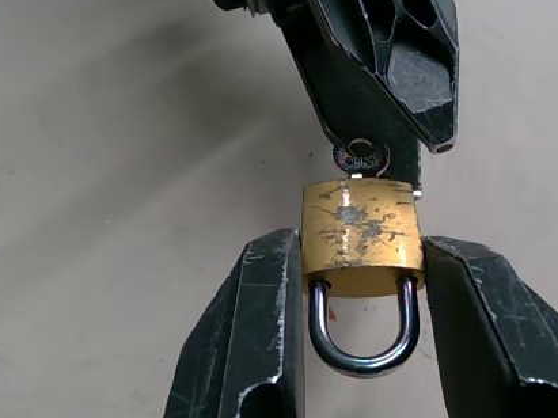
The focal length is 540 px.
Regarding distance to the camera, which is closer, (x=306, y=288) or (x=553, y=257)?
(x=306, y=288)

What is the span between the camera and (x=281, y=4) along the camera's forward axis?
151 millimetres

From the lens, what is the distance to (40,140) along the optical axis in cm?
15.8

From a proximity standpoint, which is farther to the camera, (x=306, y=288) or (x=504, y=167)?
(x=504, y=167)

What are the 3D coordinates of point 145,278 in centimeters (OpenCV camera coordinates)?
(-3.5, 1.9, 14.5)

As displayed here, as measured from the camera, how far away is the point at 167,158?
171 mm

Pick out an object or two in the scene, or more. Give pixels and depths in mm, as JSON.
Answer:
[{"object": "small shiny brass padlock", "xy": [363, 232], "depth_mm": 102}]

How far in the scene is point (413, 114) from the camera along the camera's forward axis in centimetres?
10.7

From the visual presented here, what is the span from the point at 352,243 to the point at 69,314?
0.074 m

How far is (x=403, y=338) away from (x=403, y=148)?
5.1cm

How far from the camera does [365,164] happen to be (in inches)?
5.18

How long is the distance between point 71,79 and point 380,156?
0.341 ft

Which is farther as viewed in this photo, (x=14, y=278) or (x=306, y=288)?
(x=14, y=278)

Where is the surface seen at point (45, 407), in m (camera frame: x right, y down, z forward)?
(-0.050, 0.043, 0.118)

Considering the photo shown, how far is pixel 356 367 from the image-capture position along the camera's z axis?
0.096 metres

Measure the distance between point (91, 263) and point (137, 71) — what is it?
7.6 centimetres

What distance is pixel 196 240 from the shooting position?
157mm

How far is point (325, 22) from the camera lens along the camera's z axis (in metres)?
0.113
